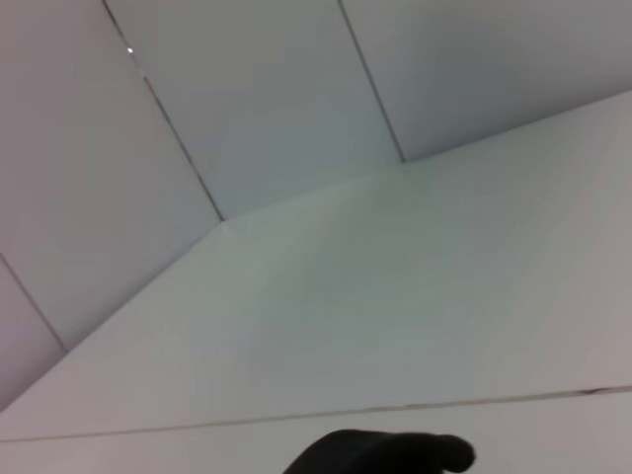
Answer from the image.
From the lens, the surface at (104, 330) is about 89.4 cm away.
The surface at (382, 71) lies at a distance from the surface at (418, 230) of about 30.6 cm.
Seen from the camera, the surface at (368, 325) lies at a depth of 53.3 cm.
